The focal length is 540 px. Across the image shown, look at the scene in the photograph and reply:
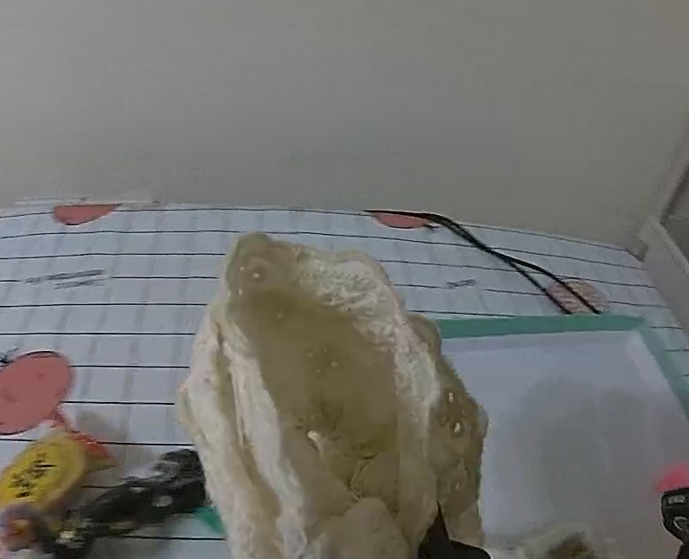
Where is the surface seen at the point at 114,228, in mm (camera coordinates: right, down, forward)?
(-195, -49, 426)

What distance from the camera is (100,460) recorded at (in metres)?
0.249

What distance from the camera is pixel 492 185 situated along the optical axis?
1.854 feet

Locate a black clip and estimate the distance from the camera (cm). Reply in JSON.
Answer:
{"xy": [151, 505], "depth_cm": 21.9}

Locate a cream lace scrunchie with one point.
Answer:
(333, 432)

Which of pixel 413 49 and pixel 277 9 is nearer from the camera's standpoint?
pixel 277 9

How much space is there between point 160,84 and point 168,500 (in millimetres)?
380

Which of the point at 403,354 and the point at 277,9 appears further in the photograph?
the point at 277,9

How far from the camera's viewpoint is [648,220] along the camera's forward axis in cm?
59.6

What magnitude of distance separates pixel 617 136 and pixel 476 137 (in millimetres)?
168

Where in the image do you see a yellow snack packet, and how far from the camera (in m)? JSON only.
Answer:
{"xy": [34, 488], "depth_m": 0.221}

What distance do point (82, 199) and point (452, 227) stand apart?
0.376 meters

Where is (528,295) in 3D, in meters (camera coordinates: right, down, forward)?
(0.155, 0.011, 0.435)

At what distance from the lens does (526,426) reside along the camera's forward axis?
323 mm

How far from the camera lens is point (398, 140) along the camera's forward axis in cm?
52.5

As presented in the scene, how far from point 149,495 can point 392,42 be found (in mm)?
420

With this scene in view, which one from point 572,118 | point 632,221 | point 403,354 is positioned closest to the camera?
point 403,354

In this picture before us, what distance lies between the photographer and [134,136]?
48.4 centimetres

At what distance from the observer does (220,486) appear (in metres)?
0.083

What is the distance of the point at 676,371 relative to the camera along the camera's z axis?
345 mm
